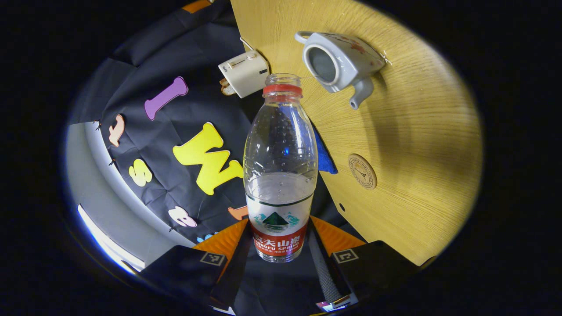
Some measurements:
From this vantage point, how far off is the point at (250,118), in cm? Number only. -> 57.5
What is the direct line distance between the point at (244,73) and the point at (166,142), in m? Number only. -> 0.609
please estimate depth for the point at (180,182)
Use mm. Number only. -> 625
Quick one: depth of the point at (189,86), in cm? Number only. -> 52.7
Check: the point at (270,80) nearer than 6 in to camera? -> yes
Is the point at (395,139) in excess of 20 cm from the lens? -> no
